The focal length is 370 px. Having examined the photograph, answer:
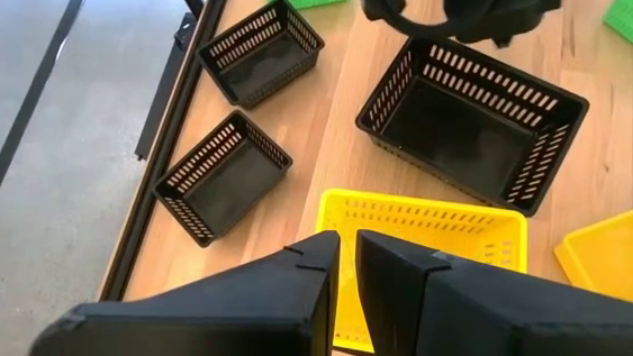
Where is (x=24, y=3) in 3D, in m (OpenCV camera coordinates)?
(-1.482, -0.883, 1.836)

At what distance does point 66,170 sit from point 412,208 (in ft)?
5.42

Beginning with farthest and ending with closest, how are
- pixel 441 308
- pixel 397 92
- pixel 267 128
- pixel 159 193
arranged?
pixel 267 128 → pixel 159 193 → pixel 397 92 → pixel 441 308

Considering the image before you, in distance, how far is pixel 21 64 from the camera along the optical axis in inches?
67.28

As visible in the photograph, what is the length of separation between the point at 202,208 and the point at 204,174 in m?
0.05

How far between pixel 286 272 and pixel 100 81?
6.206 feet

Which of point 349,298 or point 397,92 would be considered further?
point 397,92

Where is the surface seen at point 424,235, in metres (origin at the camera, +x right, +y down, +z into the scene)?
(0.096, 0.051, 0.323)

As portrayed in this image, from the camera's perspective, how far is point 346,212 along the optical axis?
1.001ft

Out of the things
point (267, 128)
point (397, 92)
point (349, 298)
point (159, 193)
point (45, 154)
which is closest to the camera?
point (349, 298)

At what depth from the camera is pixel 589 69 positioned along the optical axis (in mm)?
521

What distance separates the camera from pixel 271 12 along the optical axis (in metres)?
0.56

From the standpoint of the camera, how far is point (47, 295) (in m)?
1.33

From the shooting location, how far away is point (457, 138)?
353 millimetres

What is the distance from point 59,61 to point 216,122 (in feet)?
5.31

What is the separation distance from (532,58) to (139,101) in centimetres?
150.2

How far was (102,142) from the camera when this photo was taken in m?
1.52

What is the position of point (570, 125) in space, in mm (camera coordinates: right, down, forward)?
(207, -43, 297)

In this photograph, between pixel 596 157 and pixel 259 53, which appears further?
pixel 259 53

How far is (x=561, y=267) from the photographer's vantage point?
1.450 ft

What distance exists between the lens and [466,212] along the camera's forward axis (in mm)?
274

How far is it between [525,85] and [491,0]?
0.496 ft
